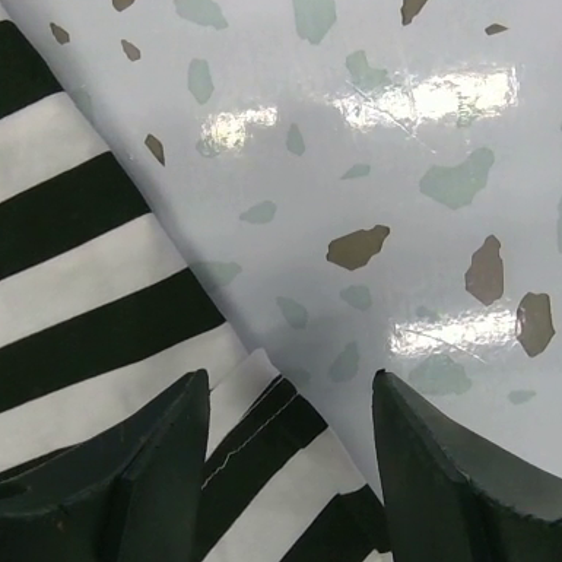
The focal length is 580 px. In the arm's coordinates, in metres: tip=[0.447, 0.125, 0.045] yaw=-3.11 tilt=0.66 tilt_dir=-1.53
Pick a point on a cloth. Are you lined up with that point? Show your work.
Cloth: pixel (9, 301)
Where the gripper would land if it went straight down: (292, 352)
Error right in the picture ≈ -0.088 m
Error up in the picture ≈ 0.017 m
Picture right, in the arm's axes = (cos(yaw), sin(yaw)) = (cos(-3.11), sin(-3.11)) = (-1.000, -0.032)
Picture up, in the arm's axes = (-sin(yaw), cos(yaw)) = (0.032, -1.000)
Move = error right × picture right + error up × picture up = -0.088 × (-1.000, -0.032) + 0.017 × (0.032, -1.000) = (0.089, -0.014) m
New position = tip + move = (0.447, 0.125) + (0.089, -0.014) = (0.536, 0.111) m
Length of the move = √(0.089² + (-0.014)²) = 0.090 m
Lined up (within 0.02 m)? 0.090 ≥ 0.02, so no
